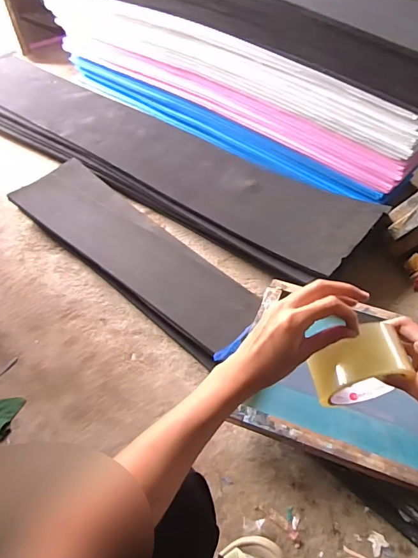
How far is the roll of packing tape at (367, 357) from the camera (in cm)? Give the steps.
Edge pixels: (307, 361), (411, 361)
Real size ≈ 10.6 cm
Size in the image = 411 − 307 = 104 px
Focal length ≈ 400 px
Distance from the camera = focal length × real size ÷ size in the image = 400 × 10.6 ÷ 104 = 40.8 cm
